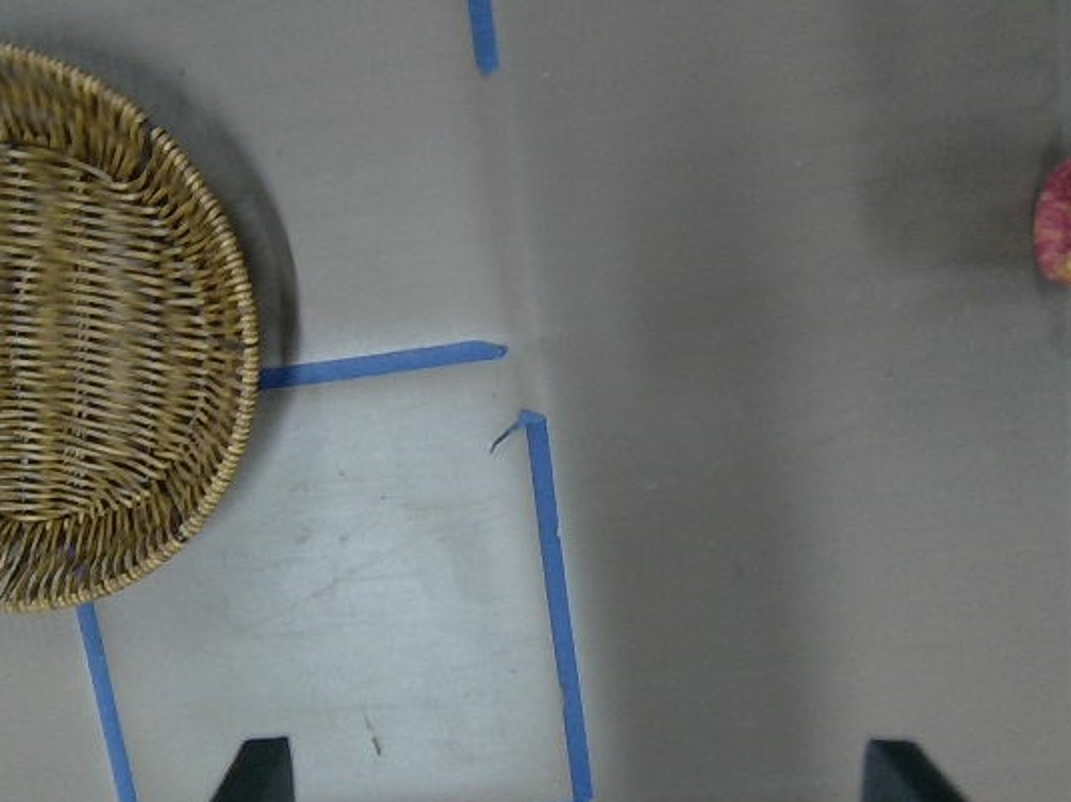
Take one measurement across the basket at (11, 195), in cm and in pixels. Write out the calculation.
True span ~ 24.1 cm
Opposite edges: (48, 59), (48, 609)
Span in the image = 609 - 59 = 550 px
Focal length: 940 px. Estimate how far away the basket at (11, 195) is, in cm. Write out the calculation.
Distance = focal length * true span / span in the image = 940 * 24.1 / 550 = 41.2 cm
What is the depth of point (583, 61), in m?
0.40
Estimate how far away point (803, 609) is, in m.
0.45
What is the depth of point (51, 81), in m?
0.39
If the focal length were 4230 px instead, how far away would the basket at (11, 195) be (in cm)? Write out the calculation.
Distance = focal length * true span / span in the image = 4230 * 24.1 / 550 = 185.4 cm
